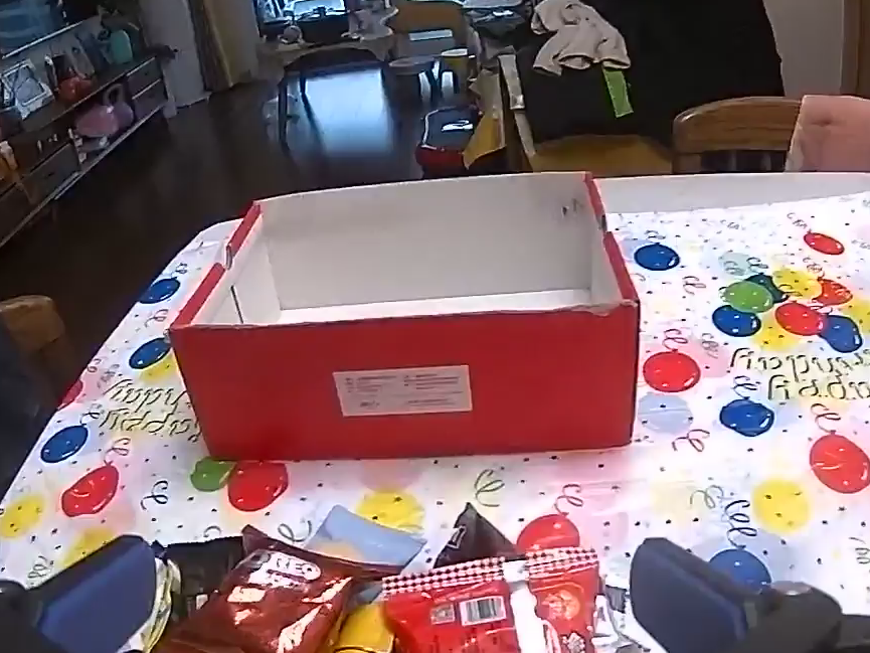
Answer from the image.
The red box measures 27.6cm across.
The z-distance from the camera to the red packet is 30.7cm.
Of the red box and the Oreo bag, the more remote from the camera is the red box.
